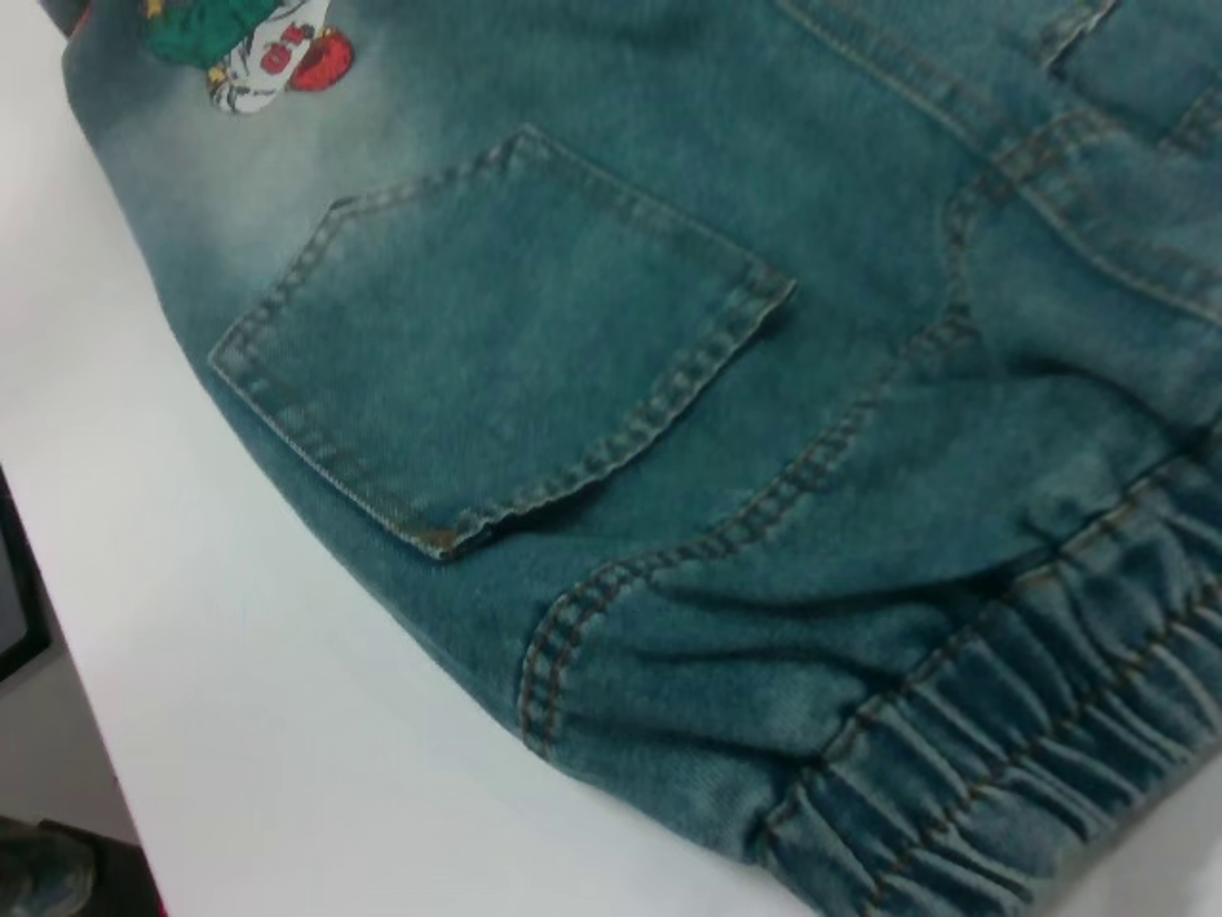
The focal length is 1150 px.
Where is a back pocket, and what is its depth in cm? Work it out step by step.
Location: (485, 333)
Edges: (348, 493), (618, 182)
Apparent size = √((618 - 348)² + (493 - 182)²) = 412 px
Physical size ≈ 11.8 cm
Distance from the camera = focal length × physical size / apparent size = 1150 × 11.8 / 412 = 32.9 cm
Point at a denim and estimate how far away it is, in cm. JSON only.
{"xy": [736, 363], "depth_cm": 28.8}
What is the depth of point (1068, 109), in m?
0.275
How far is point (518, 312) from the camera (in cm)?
32.2
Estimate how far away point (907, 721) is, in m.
0.231
